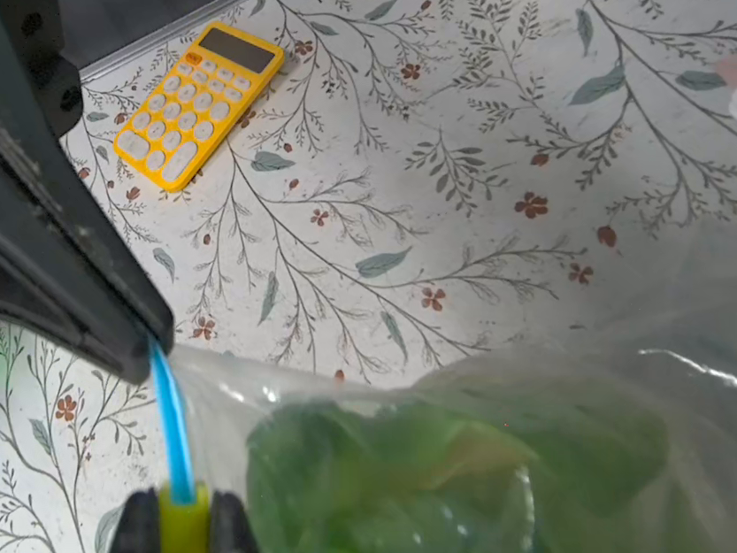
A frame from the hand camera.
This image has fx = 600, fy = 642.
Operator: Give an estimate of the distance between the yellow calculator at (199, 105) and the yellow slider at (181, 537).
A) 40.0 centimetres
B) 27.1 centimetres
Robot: A
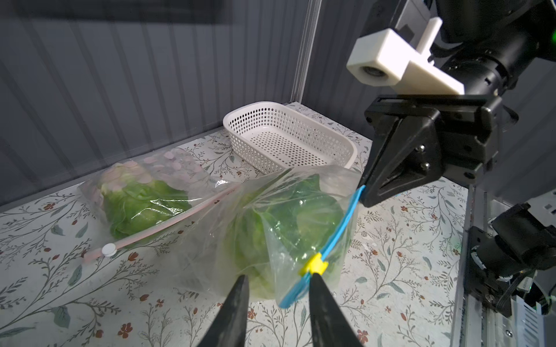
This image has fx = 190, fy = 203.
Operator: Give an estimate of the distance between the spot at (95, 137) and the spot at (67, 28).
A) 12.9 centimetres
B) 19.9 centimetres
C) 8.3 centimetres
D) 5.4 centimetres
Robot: B
